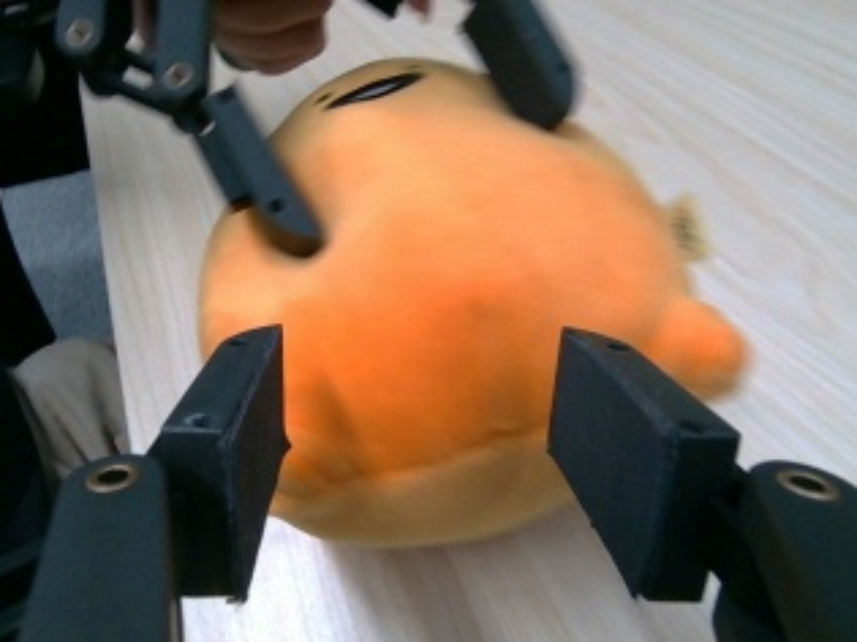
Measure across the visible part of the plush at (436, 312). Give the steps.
Real size ≈ 12.1 cm
Endpoints: (305, 100), (556, 504)
Size in pixels = √((556 − 305)² + (504 − 100)²) = 476 px
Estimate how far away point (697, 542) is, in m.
0.067
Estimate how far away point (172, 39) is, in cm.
13.1
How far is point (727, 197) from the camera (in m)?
0.240
